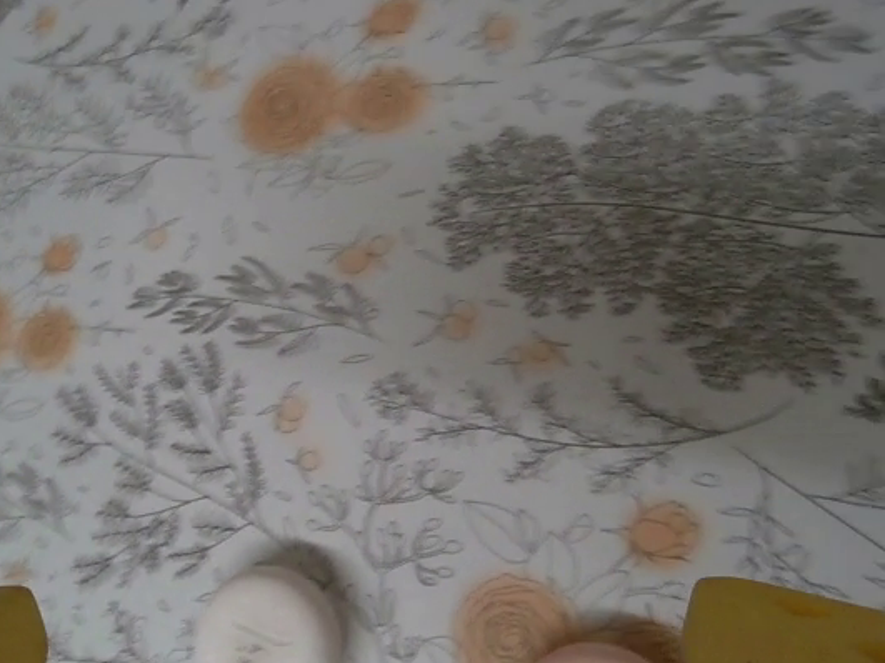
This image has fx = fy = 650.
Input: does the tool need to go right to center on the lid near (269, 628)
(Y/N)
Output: N
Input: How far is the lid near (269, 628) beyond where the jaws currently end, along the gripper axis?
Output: 8 cm
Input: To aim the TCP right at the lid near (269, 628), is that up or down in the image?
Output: down
